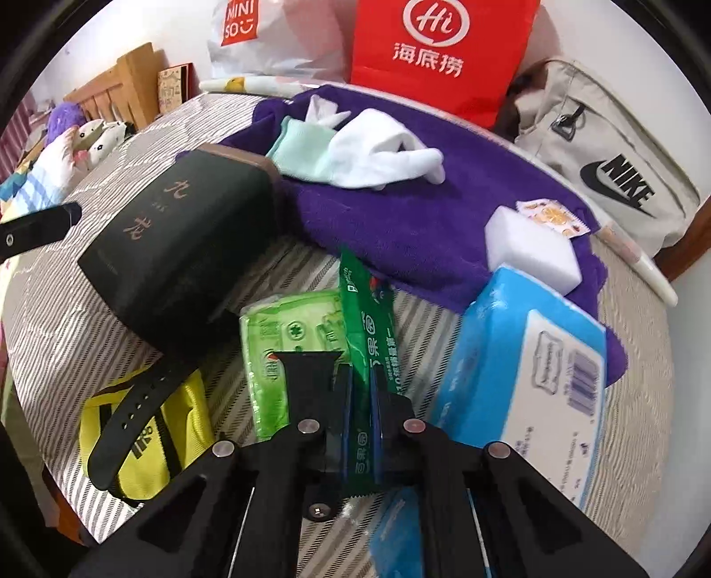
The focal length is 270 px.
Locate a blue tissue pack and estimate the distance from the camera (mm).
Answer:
[529, 369], 99 mm

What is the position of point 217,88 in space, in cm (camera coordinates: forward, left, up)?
(31.3, 24.8, 36.7)

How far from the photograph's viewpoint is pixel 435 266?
0.500ft

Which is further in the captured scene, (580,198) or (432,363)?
(580,198)

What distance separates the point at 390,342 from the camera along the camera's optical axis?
149 mm

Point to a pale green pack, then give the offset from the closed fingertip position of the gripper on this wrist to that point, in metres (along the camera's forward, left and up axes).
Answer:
(289, 343), offset (-0.001, 0.036, 0.017)

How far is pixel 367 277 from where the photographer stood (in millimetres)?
159

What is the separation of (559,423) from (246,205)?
0.187 m

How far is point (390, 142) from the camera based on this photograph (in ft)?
0.629

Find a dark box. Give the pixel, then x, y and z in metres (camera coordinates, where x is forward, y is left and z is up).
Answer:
(178, 249), at (0.106, 0.085, 0.025)

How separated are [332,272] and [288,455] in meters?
0.131

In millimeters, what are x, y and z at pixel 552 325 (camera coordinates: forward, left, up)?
(111, -94, -11)

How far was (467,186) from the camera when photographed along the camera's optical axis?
0.790ft

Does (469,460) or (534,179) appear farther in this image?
(534,179)

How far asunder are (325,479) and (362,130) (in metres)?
0.241

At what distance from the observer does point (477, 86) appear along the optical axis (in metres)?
0.250

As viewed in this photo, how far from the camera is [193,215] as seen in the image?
0.113m

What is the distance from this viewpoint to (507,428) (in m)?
0.087

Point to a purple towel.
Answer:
(400, 209)

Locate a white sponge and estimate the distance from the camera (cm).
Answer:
[529, 249], 16.7 cm

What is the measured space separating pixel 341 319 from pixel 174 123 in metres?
0.418

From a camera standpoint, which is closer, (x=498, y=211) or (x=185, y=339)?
(x=185, y=339)

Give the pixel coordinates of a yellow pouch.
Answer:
(150, 428)
